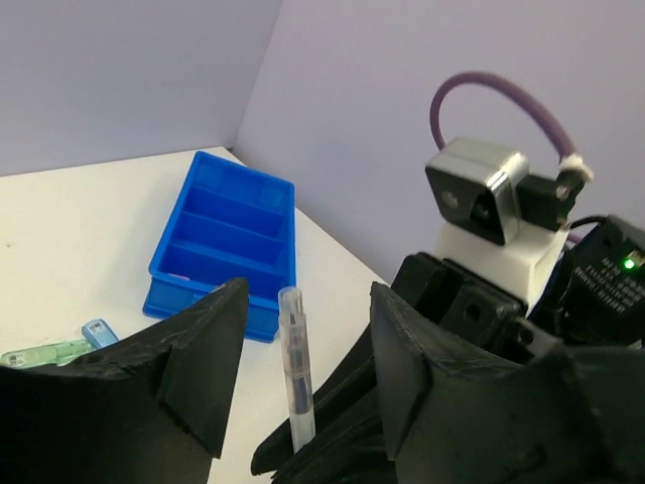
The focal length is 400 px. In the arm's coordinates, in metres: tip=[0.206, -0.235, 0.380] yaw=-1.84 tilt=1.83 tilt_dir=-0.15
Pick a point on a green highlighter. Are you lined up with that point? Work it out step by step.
Green highlighter: pixel (40, 353)
Going straight down, the gripper lands: below the picture
Offset right in the picture ~ -0.175 m
Offset up in the picture ~ 0.172 m
Picture right, in the arm's axes = (cos(yaw), sin(yaw)) = (cos(-1.84), sin(-1.84)) = (-0.266, -0.964)
Picture up, in the arm's axes = (-sin(yaw), cos(yaw)) = (0.964, -0.266)
Move = offset right * picture right + offset up * picture up = -0.175 * (-0.266, -0.964) + 0.172 * (0.964, -0.266) = (0.212, 0.123) m
Target = tip + move = (0.206, -0.235) + (0.212, 0.123) = (0.418, -0.112) m
Distance to move = sqrt(0.212**2 + 0.123**2) = 0.245 m
Lined up (within 0.02 m)? 0.245 >= 0.02, so no
